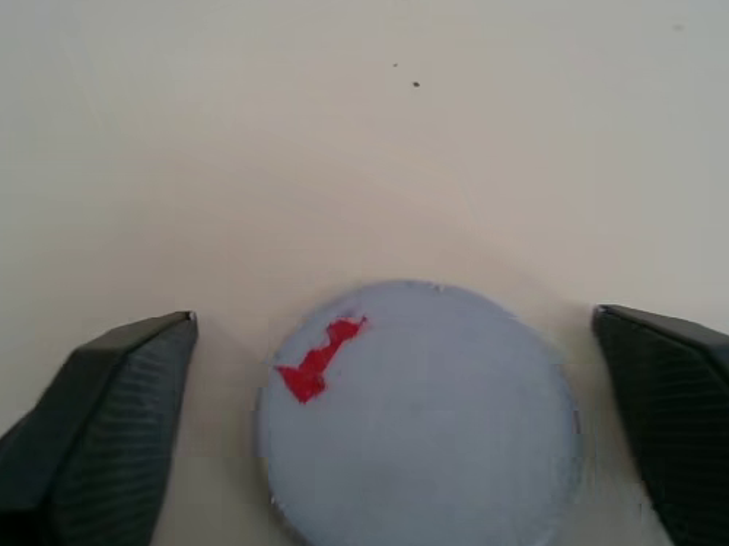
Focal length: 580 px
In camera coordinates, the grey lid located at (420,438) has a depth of 8.1 centimetres.
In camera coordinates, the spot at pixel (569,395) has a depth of 8.8 centimetres.
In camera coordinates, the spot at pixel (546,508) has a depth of 7.6 centimetres.
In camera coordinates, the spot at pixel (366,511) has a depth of 7.5 centimetres.
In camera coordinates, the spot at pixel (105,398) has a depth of 6.4 centimetres.
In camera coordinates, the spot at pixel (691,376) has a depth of 7.2 centimetres.
